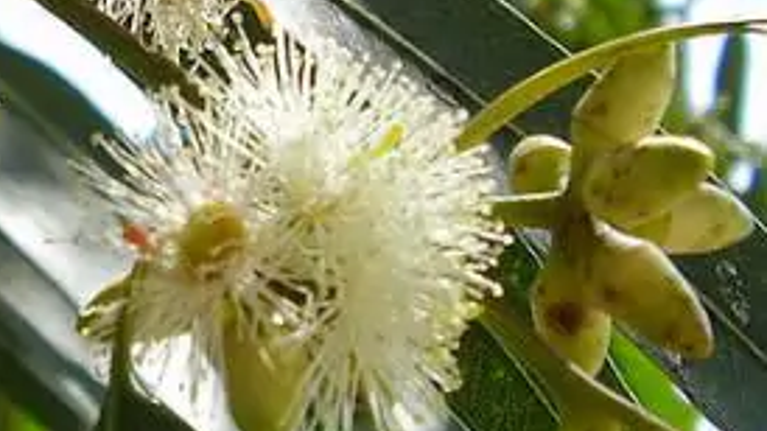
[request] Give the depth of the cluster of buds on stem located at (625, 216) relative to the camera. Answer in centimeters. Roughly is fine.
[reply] around 21 cm
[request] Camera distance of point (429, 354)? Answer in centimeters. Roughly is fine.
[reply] around 21 cm
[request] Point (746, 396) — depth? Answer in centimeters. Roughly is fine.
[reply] around 23 cm
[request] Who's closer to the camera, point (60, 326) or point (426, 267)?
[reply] point (426, 267)
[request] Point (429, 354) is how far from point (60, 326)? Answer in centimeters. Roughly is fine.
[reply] around 12 cm
